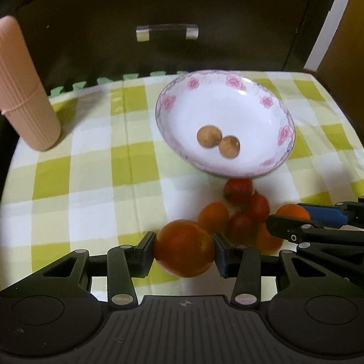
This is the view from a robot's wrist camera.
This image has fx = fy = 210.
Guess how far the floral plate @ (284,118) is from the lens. 0.256 m
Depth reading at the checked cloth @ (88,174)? 0.234 m
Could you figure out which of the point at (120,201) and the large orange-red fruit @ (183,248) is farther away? the point at (120,201)
